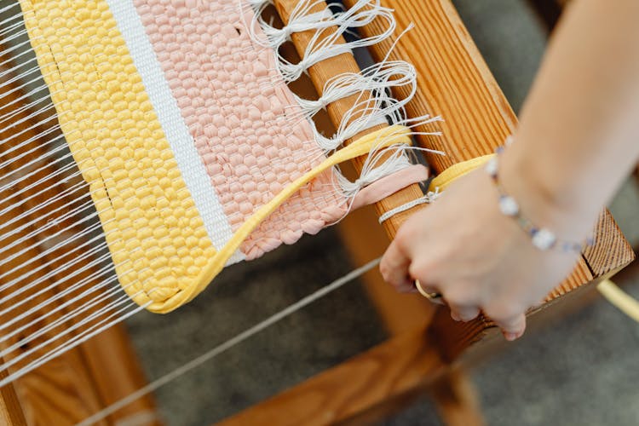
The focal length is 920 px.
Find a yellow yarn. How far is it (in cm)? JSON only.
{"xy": [282, 197], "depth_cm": 57.7}
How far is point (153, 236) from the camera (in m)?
0.589
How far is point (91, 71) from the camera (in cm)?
61.4
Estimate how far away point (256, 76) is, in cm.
61.3
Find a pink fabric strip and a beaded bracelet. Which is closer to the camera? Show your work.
Pink fabric strip: at (389, 185), depth ≈ 57.8 cm
Beaded bracelet: at (524, 222), depth ≈ 46.7 cm
Compare the depths: 46.7 < 57.8
Closer to the camera: beaded bracelet
